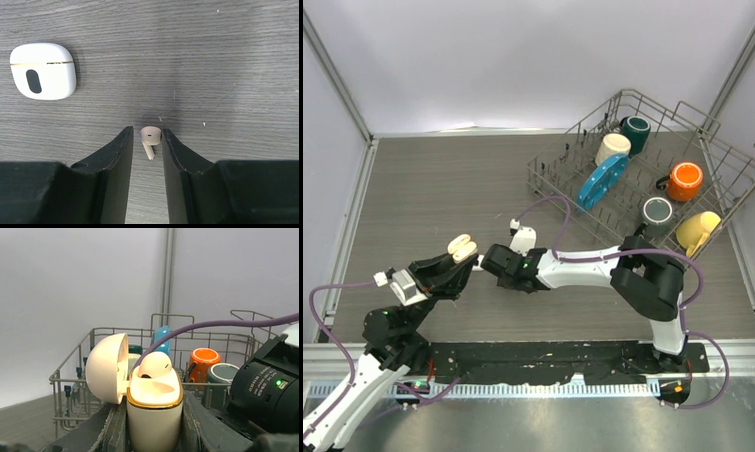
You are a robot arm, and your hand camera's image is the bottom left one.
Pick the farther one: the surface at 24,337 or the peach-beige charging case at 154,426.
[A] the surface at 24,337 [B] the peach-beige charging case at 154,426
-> [A]
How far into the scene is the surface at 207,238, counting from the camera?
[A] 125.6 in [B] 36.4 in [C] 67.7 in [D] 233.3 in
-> [B]
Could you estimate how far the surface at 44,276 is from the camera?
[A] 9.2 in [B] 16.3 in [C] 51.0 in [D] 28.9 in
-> [D]
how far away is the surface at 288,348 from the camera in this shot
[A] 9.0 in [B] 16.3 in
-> [A]
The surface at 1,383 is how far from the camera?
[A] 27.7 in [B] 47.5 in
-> [A]
